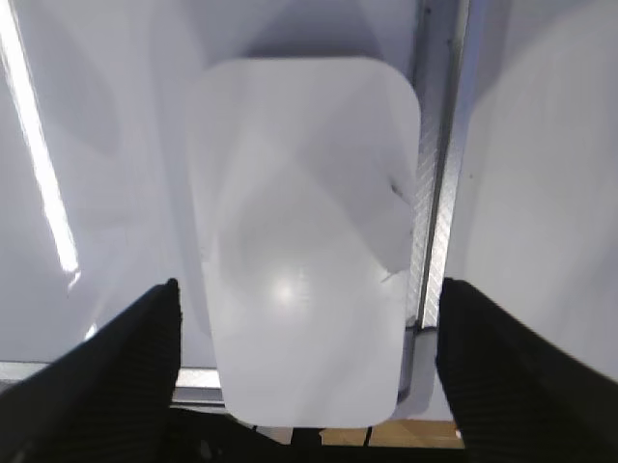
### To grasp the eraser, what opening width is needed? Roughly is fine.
~0.06 m.

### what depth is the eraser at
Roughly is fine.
~0.13 m.

